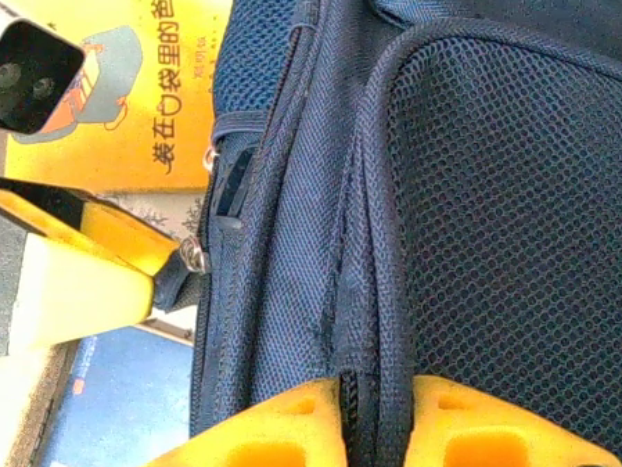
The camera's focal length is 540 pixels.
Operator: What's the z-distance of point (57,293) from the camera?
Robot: Point (57,293) lies at roughly 166 millimeters from the camera.
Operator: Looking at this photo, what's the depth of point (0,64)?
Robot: The camera is separated from point (0,64) by 198 millimeters.
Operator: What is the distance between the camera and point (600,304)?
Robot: From where the picture was taken, point (600,304) is about 118 millimeters away.
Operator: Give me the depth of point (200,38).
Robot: The depth at point (200,38) is 312 millimeters.
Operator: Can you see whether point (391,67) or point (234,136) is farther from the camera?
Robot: Comparing point (391,67) with point (234,136), the object at greater depth is point (234,136).
